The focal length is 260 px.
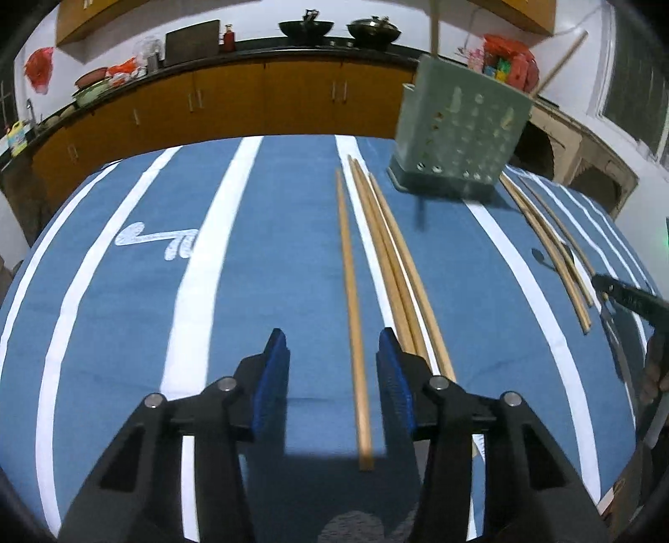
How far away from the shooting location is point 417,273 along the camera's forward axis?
173 mm

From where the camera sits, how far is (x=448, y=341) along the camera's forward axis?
0.142 m

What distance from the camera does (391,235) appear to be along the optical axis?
0.202 metres

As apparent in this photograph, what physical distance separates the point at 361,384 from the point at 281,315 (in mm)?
61

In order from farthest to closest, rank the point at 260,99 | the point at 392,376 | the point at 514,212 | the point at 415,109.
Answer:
the point at 260,99 > the point at 514,212 > the point at 415,109 > the point at 392,376

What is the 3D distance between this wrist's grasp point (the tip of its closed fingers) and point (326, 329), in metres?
0.014

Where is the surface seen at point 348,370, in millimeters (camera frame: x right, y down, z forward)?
(8, 51, 128)

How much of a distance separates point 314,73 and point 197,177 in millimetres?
1139

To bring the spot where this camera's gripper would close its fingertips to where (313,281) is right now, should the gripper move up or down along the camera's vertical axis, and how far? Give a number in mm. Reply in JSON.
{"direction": "up", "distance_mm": 29}

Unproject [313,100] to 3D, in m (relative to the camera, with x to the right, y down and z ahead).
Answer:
(-0.102, -0.878, 1.095)

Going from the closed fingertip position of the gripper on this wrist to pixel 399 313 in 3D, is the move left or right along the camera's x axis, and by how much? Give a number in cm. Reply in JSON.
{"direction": "right", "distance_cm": 4.0}

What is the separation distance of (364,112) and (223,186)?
1240 mm

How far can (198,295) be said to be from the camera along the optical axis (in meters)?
0.150

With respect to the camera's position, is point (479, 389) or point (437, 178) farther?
point (437, 178)

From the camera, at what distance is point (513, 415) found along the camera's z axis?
0.177 feet

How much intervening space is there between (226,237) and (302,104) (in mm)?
1247

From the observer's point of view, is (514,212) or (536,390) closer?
(536,390)

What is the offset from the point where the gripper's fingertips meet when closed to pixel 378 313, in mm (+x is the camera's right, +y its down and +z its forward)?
(28, -10, 23)

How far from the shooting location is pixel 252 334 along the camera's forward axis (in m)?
0.137

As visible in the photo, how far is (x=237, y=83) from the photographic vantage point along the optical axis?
3.147 feet

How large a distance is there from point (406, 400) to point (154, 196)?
0.964 feet

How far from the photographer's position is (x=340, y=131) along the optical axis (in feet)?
4.111

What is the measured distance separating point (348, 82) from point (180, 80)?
880mm

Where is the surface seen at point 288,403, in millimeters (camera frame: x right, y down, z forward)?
(-23, 65, 114)

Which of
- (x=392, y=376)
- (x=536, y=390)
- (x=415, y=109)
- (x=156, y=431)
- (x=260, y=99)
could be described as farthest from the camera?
(x=260, y=99)

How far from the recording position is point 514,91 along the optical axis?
148 mm

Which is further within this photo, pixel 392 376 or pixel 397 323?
pixel 397 323
